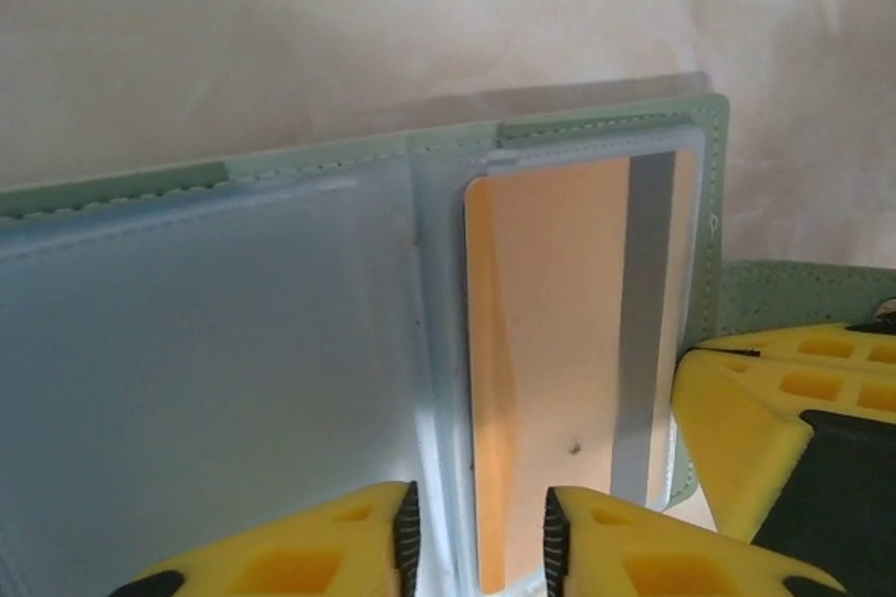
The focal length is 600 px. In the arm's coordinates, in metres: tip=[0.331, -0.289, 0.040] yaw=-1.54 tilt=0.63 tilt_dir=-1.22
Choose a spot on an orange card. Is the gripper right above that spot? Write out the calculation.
Orange card: at (550, 380)
Where the gripper would land: (426, 461)
Error right in the image ≈ 0.025 m
Error up in the image ≈ 0.011 m
Image right, in the arm's axes = (cos(yaw), sin(yaw)) = (cos(-1.54), sin(-1.54)) = (0.031, -1.000)
Image up, in the arm's axes = (-sin(yaw), cos(yaw)) = (1.000, 0.031)
Move = error right * image right + error up * image up = 0.025 * (0.031, -1.000) + 0.011 * (1.000, 0.031) = (0.012, -0.025) m
New position = tip + move = (0.331, -0.289) + (0.012, -0.025) = (0.343, -0.314) m
Length of the move = sqrt(0.012^2 + (-0.025)^2) = 0.028 m
Lined up (within 0.02 m)? 0.028 >= 0.02, so no
